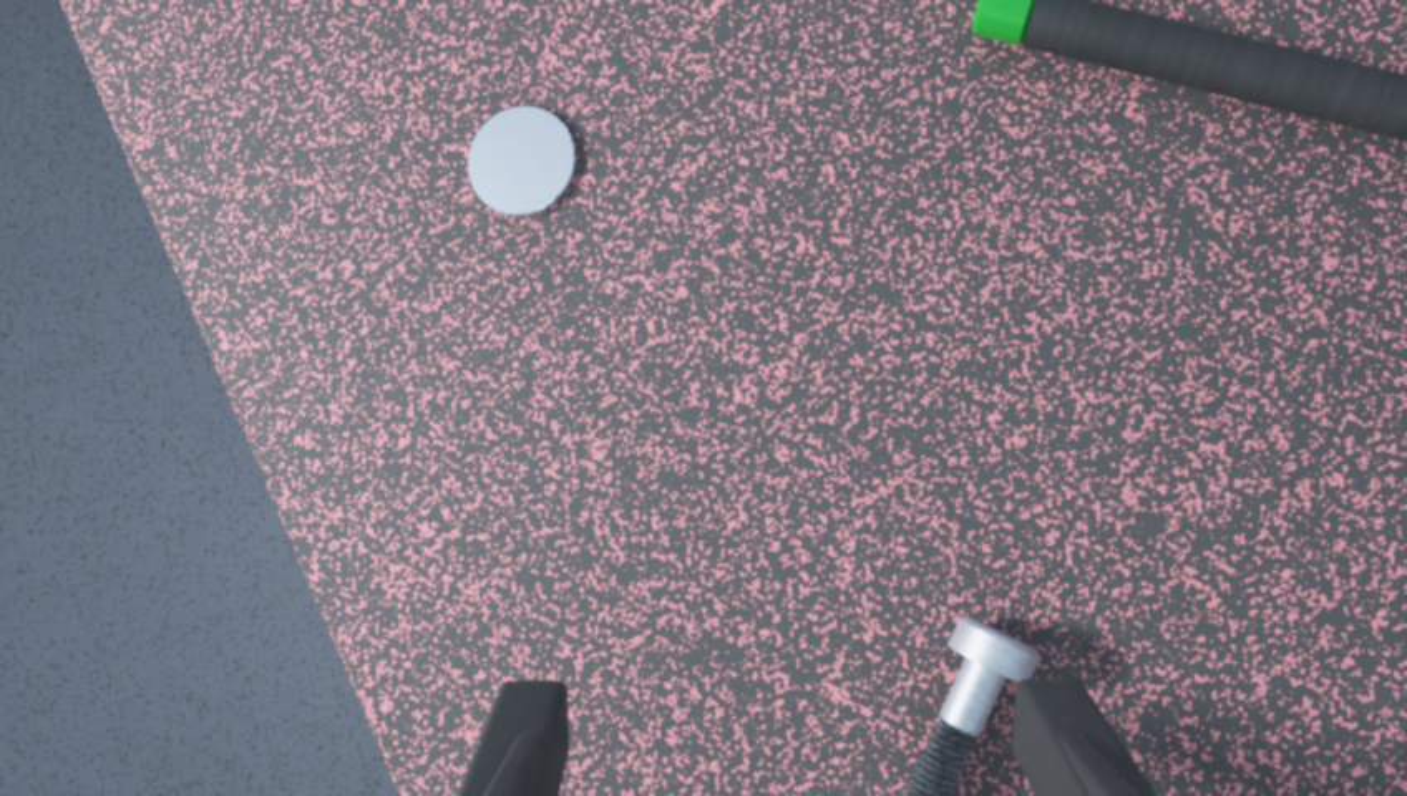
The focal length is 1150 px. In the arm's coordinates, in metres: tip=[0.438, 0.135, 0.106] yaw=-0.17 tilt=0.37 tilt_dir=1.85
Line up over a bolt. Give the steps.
Bolt: at (969, 702)
Going straight down, the gripper lands at: (822, 668)
Offset right in the image: about 0.026 m
Offset up in the image: about -0.004 m
Image right, in the arm's axes = (cos(yaw), sin(yaw)) = (cos(-0.17), sin(-0.17)) = (0.986, -0.169)
Image up, in the arm's axes = (-sin(yaw), cos(yaw)) = (0.169, 0.986)
Move = offset right * image right + offset up * image up = 0.026 * (0.986, -0.169) + (-0.004) * (0.169, 0.986) = (0.025, -0.008) m
Goal = tip + move = (0.438, 0.135) + (0.025, -0.008) = (0.463, 0.127) m
Length of the move = sqrt(0.025^2 + (-0.008)^2) = 0.026 m
Lined up before the move (within 0.02 m)? 0.026 >= 0.02, so no
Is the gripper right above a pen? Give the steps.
Pen: at (1203, 60)
Going straight down, the gripper lands at: (822, 668)
Offset right in the image: about 0.071 m
Offset up in the image: about 0.110 m
Image right, in the arm's axes = (cos(yaw), sin(yaw)) = (cos(-0.17), sin(-0.17)) = (0.986, -0.169)
Image up, in the arm's axes = (-sin(yaw), cos(yaw)) = (0.169, 0.986)
Move = offset right * image right + offset up * image up = 0.071 * (0.986, -0.169) + 0.110 * (0.169, 0.986) = (0.089, 0.096) m
Goal = tip + move = (0.438, 0.135) + (0.089, 0.096) = (0.527, 0.231) m
Length of the move = sqrt(0.089^2 + 0.096^2) = 0.131 m
Lined up (within 0.02 m)? 0.131 >= 0.02, so no
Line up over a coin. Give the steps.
Coin: at (521, 161)
Going straight down, the gripper lands at: (822, 668)
Offset right in the image: about -0.060 m
Offset up in the image: about 0.102 m
Image right, in the arm's axes = (cos(yaw), sin(yaw)) = (cos(-0.17), sin(-0.17)) = (0.986, -0.169)
Image up, in the arm's axes = (-sin(yaw), cos(yaw)) = (0.169, 0.986)
Move = offset right * image right + offset up * image up = -0.060 * (0.986, -0.169) + 0.102 * (0.169, 0.986) = (-0.042, 0.111) m
Goal = tip + move = (0.438, 0.135) + (-0.042, 0.111) = (0.396, 0.246) m
Length of the move = sqrt((-0.042)^2 + 0.111^2) = 0.119 m
Lined up before the move (within 0.02 m)? 0.119 >= 0.02, so no
